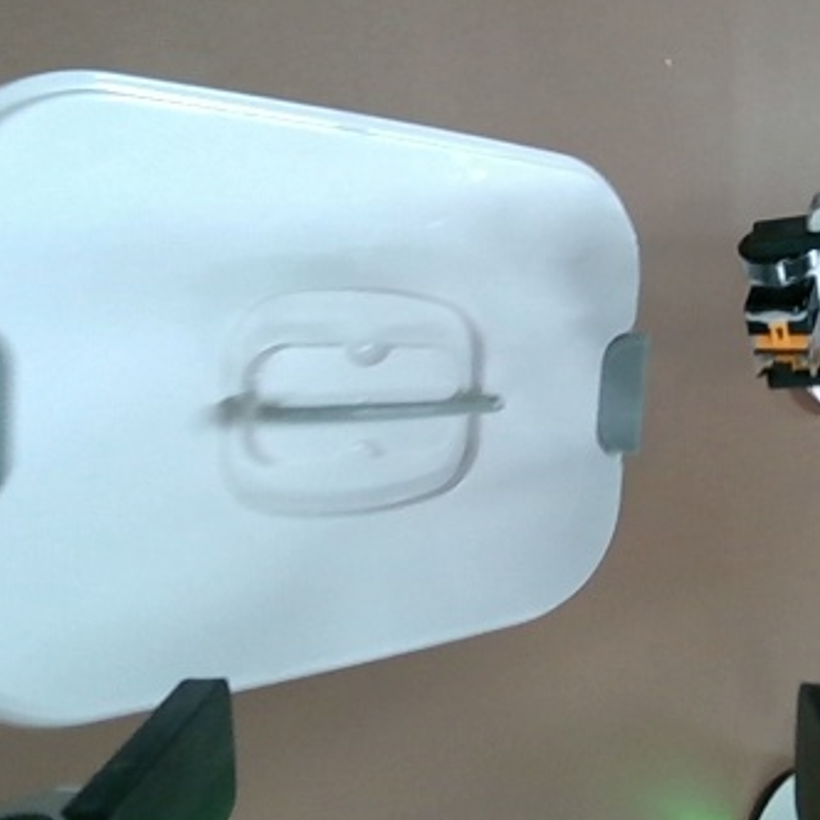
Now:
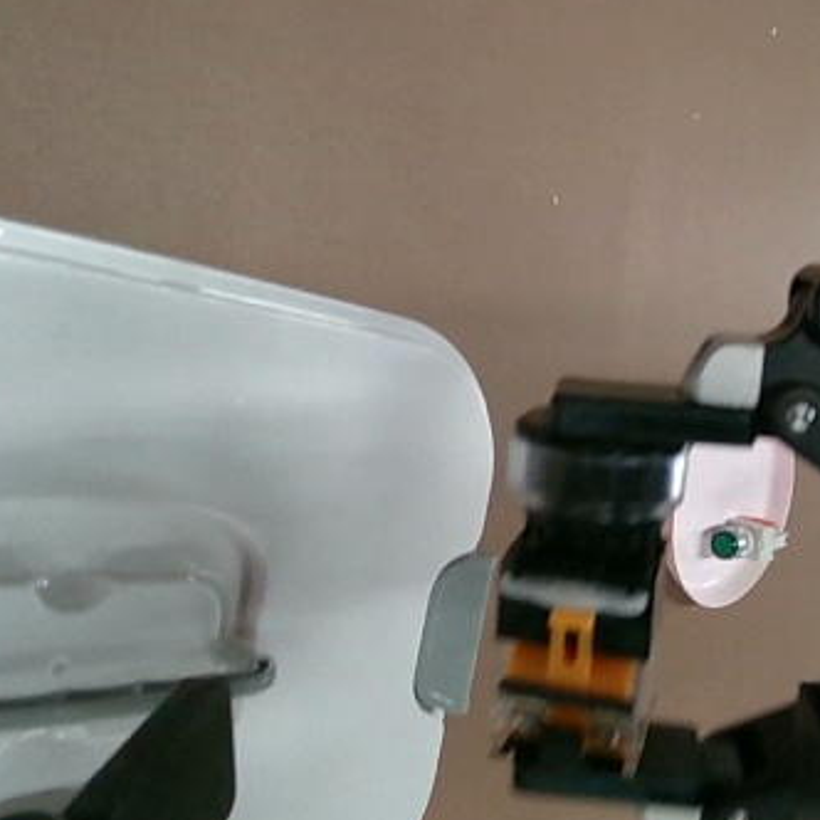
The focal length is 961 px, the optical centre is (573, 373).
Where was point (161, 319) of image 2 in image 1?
[398, 164]
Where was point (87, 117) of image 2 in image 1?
[303, 38]
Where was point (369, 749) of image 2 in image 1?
[569, 478]
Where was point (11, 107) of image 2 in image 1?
[252, 38]
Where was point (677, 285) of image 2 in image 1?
[786, 127]
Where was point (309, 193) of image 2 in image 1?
[468, 79]
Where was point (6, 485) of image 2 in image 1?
[319, 280]
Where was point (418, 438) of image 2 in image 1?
[580, 244]
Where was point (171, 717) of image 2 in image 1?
on the gripper
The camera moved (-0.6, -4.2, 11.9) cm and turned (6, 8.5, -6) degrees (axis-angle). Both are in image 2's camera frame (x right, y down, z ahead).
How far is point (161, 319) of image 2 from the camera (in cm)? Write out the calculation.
In image 1: (398, 164)
Lens distortion: small
Without the rotation = (398, 164) rotated by (-6, -8.5, 6) degrees = (269, 237)
Shift in x = 269 - 161 = 108 px
Pixels from centre = 269 - 573 = -304 px
Depth = (focal length * move right - pixels from centre * move ahead) / shift = (961 * (-0.6) - (-304) * 11.9) / 108 = (-576.6 - (-3617.6)) / 108 = 3041 / 108 = 28.2 cm
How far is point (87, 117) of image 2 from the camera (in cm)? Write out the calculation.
In image 1: (303, 38)
Lens distortion: small
Without the rotation = (303, 38) rotated by (-6, -8.5, 6) degrees = (186, 99)
Shift in x = 186 - 87 = 99 px
Pixels from centre = 186 - 573 = -387 px
Depth = (focal length * move right - pixels from centre * move ahead) / shift = (961 * (-0.6) - (-387) * 11.9) / 99 = (-576.6 - (-4605.3)) / 99 = 4028.7 / 99 = 40.7 cm
